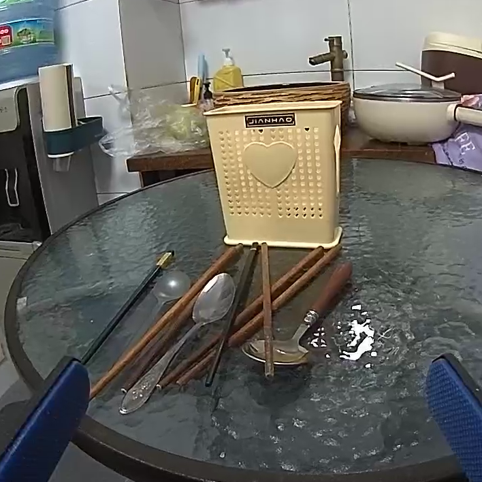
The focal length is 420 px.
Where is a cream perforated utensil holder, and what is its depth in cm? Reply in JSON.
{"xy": [276, 154], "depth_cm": 43.0}
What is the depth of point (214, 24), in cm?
133.7
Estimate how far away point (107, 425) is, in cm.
23.7
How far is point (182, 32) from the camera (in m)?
1.37
